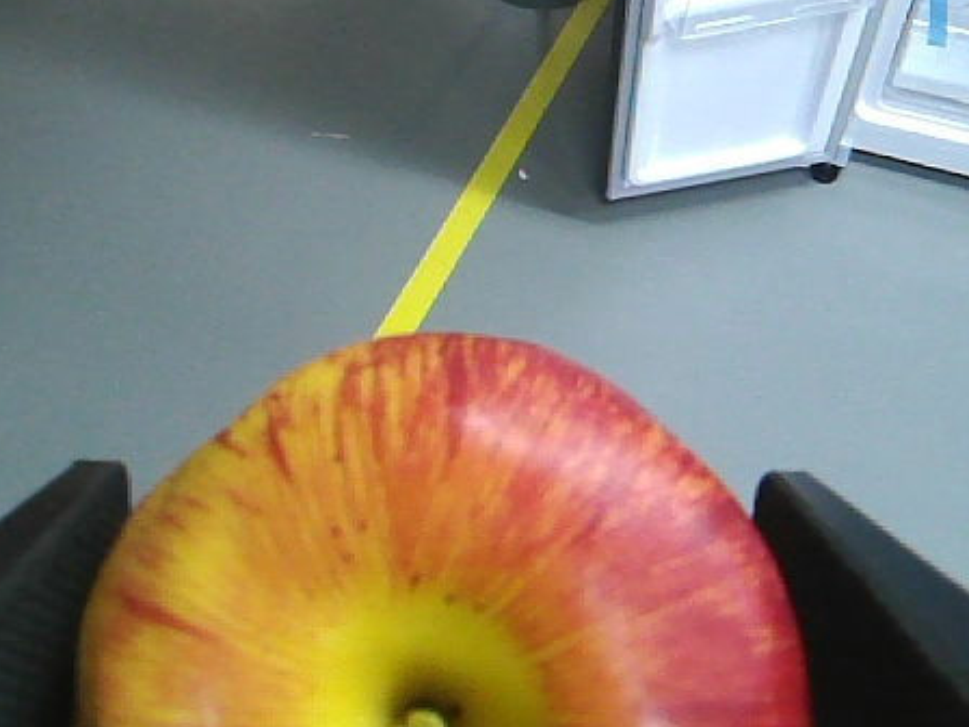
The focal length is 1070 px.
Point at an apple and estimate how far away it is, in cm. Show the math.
Location: (442, 593)
Endpoints: (98, 582), (781, 582)
Span in the image = 781 - 98 = 683 px
Actual span ≈ 6.2 cm
Depth = focal length · actual span / span in the image = 1070 · 6.2 / 683 = 9.7 cm
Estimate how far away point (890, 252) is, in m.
1.638
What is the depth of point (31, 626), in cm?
9.1
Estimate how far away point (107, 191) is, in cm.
182.3
